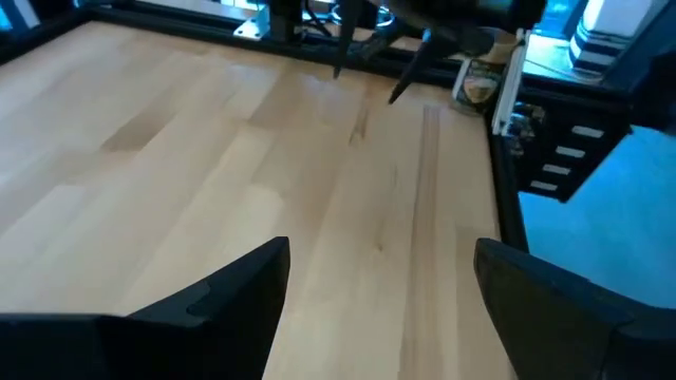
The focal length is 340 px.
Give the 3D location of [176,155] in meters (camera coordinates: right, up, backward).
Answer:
(-0.195, 0.045, -0.405)

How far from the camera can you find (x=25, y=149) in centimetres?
39.0

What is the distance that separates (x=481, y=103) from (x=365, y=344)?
15.43 inches

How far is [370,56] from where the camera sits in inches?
22.16

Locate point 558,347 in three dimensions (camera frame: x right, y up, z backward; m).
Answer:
(0.044, -0.031, -0.069)

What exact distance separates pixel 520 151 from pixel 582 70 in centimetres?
208.0

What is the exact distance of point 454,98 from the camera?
1.716ft

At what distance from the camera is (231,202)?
36.5cm

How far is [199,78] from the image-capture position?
20.58 inches

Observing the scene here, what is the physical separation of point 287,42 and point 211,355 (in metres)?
0.610

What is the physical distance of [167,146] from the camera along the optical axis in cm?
41.4

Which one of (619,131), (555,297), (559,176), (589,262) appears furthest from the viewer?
(589,262)

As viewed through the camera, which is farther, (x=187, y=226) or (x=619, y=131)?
(x=619, y=131)

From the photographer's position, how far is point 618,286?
47.55 inches

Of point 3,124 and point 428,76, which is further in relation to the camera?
point 428,76

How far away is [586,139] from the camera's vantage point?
558 mm

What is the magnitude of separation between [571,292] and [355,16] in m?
0.307

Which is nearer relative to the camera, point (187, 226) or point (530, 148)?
point (187, 226)

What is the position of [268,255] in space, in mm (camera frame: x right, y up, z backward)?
(-19, -16, -89)

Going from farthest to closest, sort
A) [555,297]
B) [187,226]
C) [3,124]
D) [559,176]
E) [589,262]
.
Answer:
[589,262]
[559,176]
[3,124]
[187,226]
[555,297]

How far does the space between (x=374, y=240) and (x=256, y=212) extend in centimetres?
12.6

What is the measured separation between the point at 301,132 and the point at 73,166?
26.3cm

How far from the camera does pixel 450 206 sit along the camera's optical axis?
39.1 centimetres
